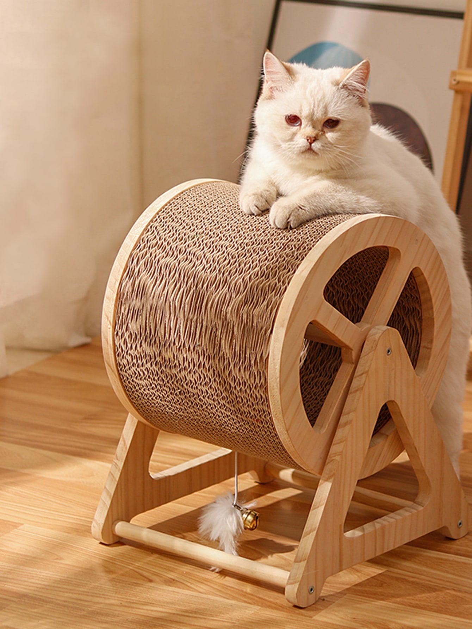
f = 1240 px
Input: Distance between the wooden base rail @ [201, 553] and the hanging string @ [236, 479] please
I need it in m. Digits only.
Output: 0.12
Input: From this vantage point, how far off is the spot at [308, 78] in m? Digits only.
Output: 1.41
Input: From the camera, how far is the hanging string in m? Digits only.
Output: 1.49
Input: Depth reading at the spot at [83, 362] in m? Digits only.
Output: 2.13
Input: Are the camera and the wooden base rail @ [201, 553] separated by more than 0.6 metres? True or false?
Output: true
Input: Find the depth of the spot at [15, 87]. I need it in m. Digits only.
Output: 1.98
